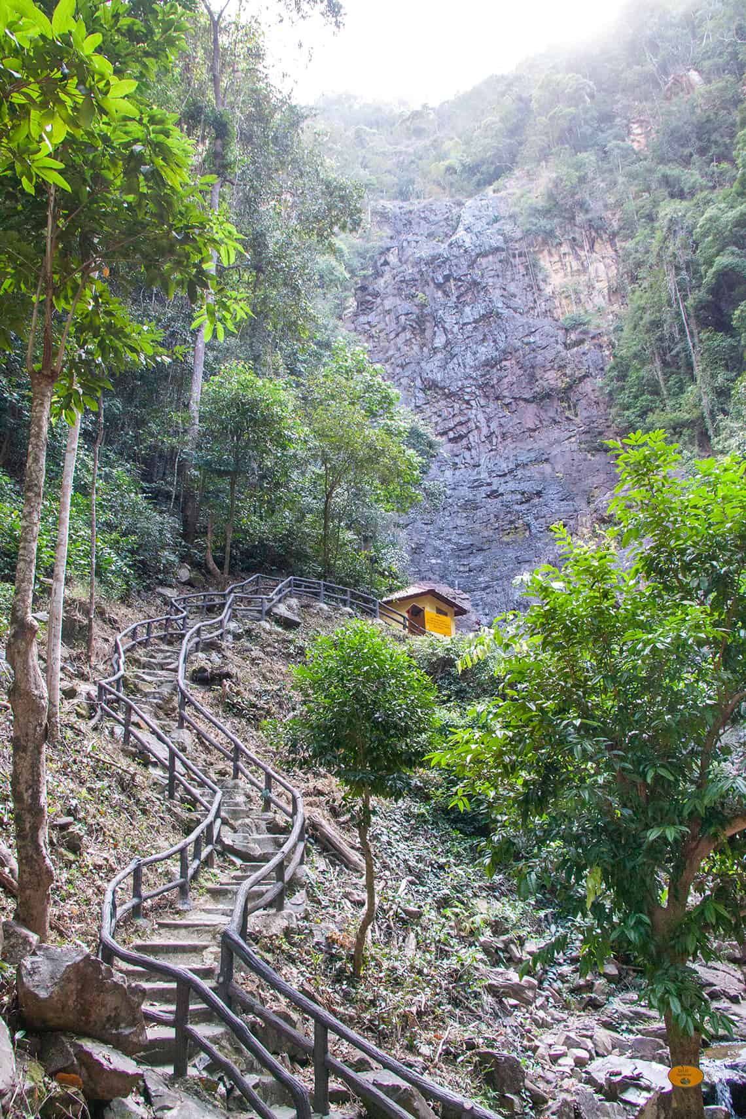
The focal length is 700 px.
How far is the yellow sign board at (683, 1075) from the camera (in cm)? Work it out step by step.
Edges: (667, 1076), (703, 1076)
True size: about 23.1 cm
Size in the image = 703 - 667 = 36 px
Depth = focal length * true size / size in the image = 700 * 23.1 / 36 = 449.2 cm
